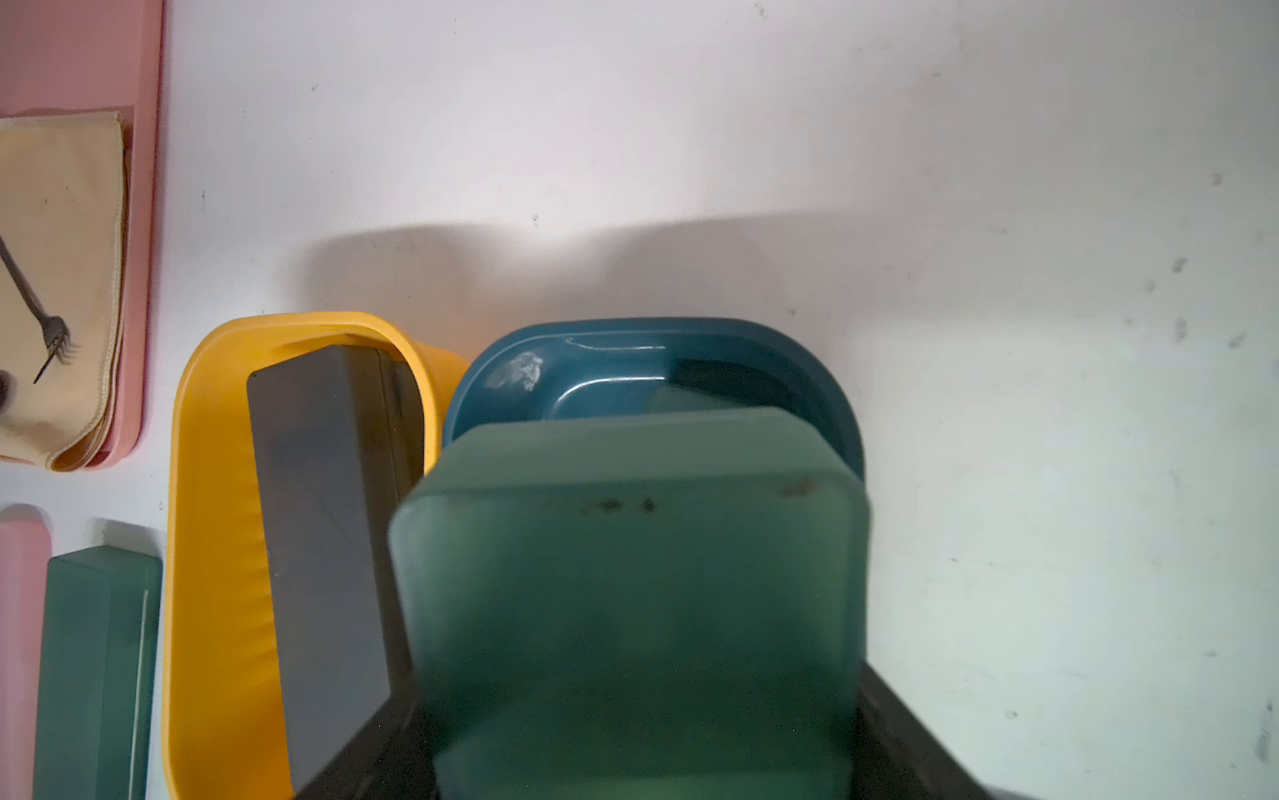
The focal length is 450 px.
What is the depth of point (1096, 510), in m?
0.186
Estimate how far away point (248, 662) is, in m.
0.242
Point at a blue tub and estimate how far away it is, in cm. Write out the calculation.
Position in the image: (623, 333)
Opposite edges: (467, 373), (848, 403)
Apparent span = √((848 − 467)² + (403 − 373)²) = 382 px
Physical span ≈ 14.4 cm
Distance from the camera = focal length × physical span / apparent span = 450 × 14.4 / 382 = 17.0 cm
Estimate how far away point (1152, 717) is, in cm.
18.0
